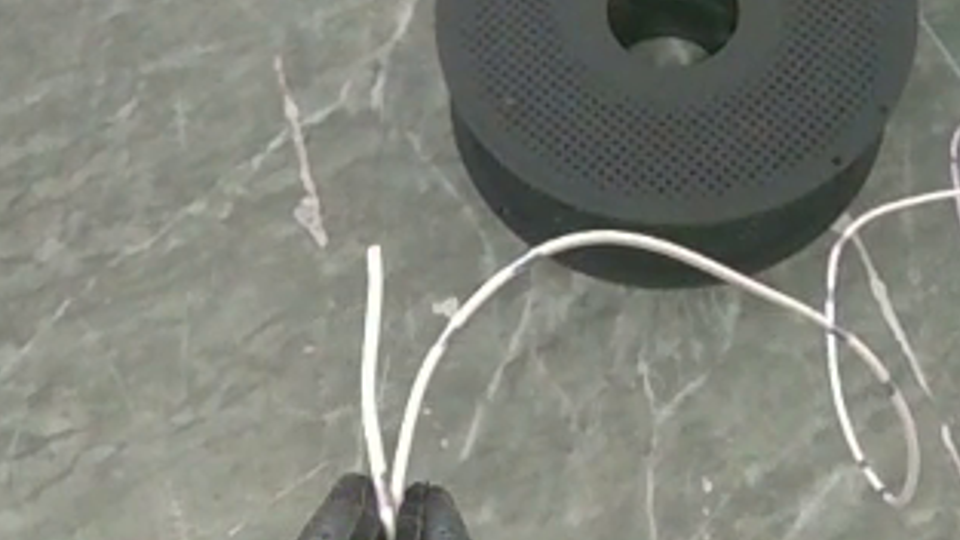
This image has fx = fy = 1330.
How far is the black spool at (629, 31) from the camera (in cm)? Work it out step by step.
Real span ≈ 19.7 cm
Endpoints: (436, 6), (910, 68)
Span in the image = √((910 − 436)² + (68 − 6)²) = 478 px
Distance = focal length × real span / span in the image = 1330 × 19.7 / 478 = 54.8 cm
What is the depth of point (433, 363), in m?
0.575
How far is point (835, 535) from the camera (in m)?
0.537
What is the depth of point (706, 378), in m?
0.565
